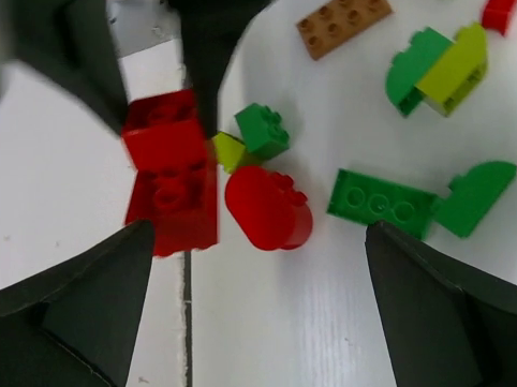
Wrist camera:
Operator: In a frame centered on the green brick located at <266, 139> with image x pointing right, is the x coordinate of the yellow-green brick located at <459, 70> positive or negative?
Robot: positive
Operator: Which side of the green brick located at <266, 139>, left or right in the camera view, faces away from the yellow-green brick located at <459, 70>?
Robot: left
